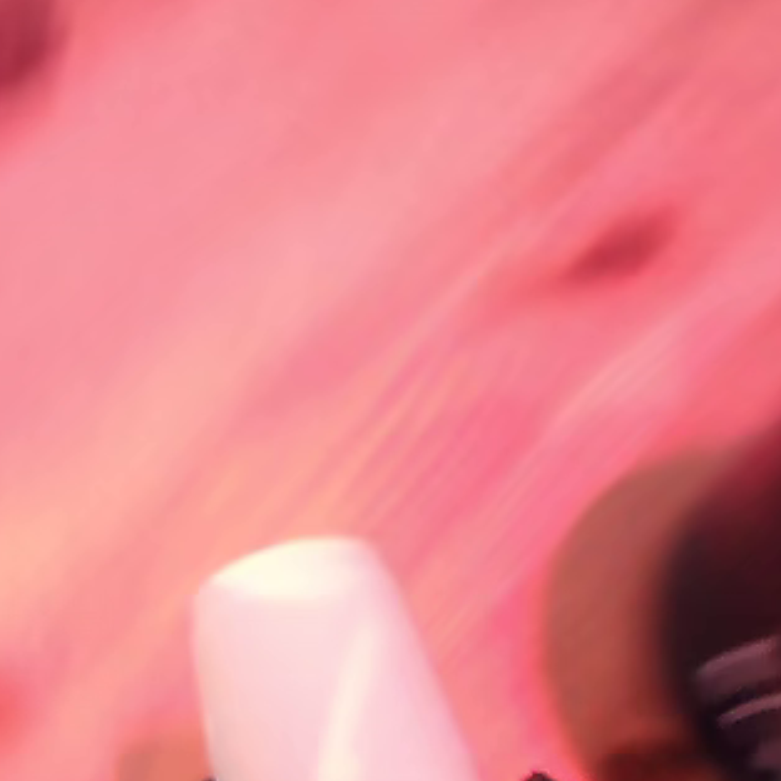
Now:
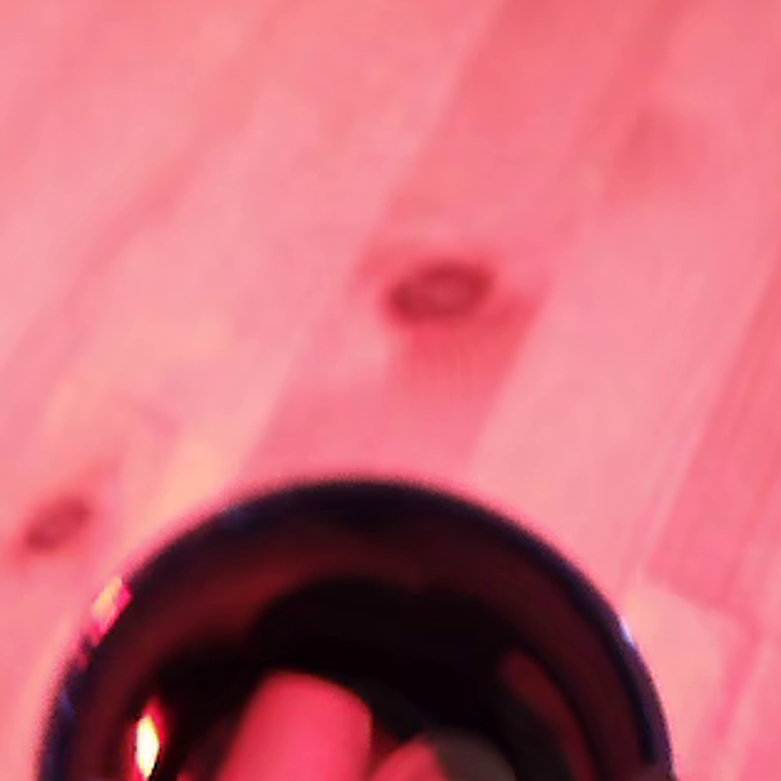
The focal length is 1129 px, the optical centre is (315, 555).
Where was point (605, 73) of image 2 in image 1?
out of view
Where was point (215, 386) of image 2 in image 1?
out of view
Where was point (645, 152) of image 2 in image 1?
out of view
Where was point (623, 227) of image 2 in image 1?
out of view
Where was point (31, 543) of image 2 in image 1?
[590, 268]
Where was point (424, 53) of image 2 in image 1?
out of view
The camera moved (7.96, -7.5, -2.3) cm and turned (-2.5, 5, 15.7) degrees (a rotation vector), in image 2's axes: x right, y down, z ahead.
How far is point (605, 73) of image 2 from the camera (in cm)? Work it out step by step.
Match in image 1: out of view, so can't triangulate
Estimated depth ≈ 30.2 cm
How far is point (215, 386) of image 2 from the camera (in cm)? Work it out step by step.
Match in image 1: out of view, so can't triangulate
Estimated depth ≈ 26.6 cm
